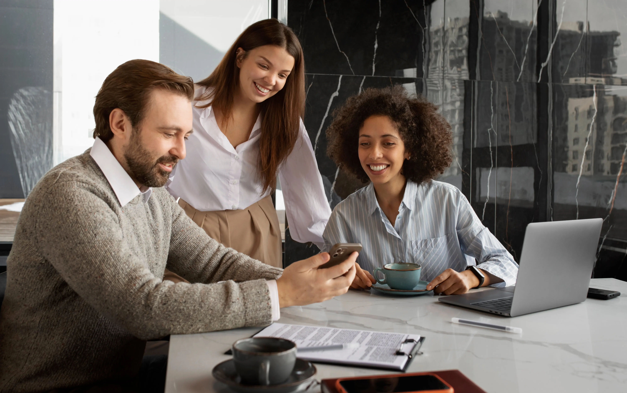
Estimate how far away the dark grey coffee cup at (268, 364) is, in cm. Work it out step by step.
Edge pixels: (233, 359), (296, 359)
Actual span ≈ 9.2 cm
Span in pixels = 296 - 233 = 63 px
Focal length ≈ 510 px
Distance from the camera = focal length × actual span / span in pixels = 510 × 9.2 / 63 = 74.5 cm
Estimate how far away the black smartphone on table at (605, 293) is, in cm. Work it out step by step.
Edge pixels: (587, 290), (620, 295)
Actual span ≈ 9.4 cm
Span in pixels = √((620 - 587)² + (295 - 290)²) = 33 px
Distance from the camera = focal length × actual span / span in pixels = 510 × 9.4 / 33 = 145.3 cm
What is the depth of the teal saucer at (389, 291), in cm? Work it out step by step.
Edge pixels: (371, 287), (426, 285)
Actual span ≈ 15.9 cm
Span in pixels = √((426 - 371)² + (287 - 285)²) = 55 px
Distance from the camera = focal length × actual span / span in pixels = 510 × 15.9 / 55 = 147.4 cm
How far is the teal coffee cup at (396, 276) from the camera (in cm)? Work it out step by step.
Edge pixels: (373, 273), (420, 276)
Actual span ≈ 13.4 cm
Span in pixels = √((420 - 373)² + (276 - 273)²) = 47 px
Distance from the camera = focal length × actual span / span in pixels = 510 × 13.4 / 47 = 145.4 cm
